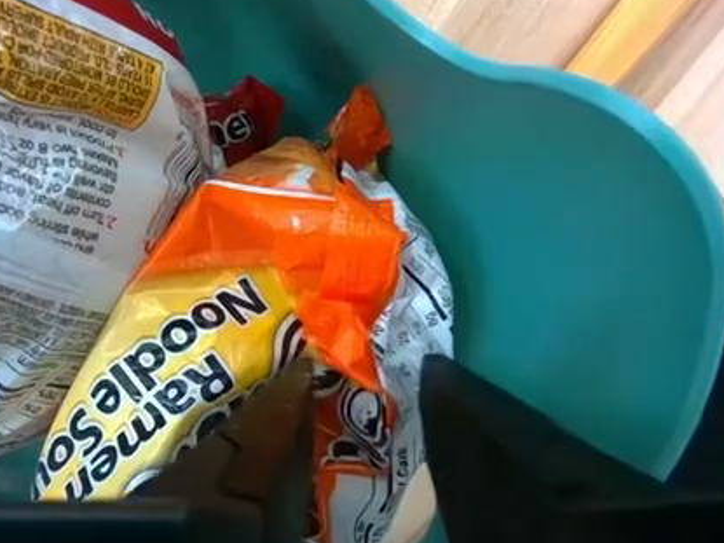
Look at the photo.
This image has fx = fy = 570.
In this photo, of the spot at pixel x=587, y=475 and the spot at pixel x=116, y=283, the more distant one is the spot at pixel x=116, y=283.
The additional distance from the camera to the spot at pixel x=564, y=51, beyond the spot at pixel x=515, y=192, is 3.4 in.
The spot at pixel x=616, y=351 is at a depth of 3.4 in.
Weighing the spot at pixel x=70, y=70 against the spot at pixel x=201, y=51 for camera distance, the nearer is the spot at pixel x=70, y=70.
